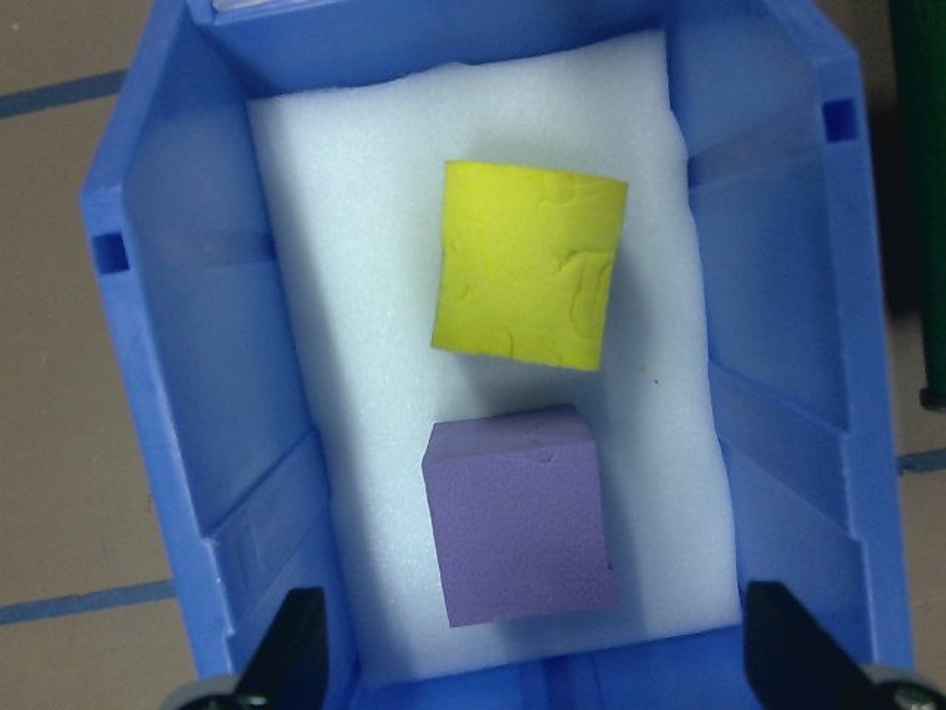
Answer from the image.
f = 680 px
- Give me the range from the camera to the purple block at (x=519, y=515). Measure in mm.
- roughly 236 millimeters
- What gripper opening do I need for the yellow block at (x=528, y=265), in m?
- roughly 0.056 meters
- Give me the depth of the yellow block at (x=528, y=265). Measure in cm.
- roughly 22.3 centimeters
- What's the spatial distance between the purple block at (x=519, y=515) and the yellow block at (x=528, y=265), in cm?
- roughly 8.5 centimeters
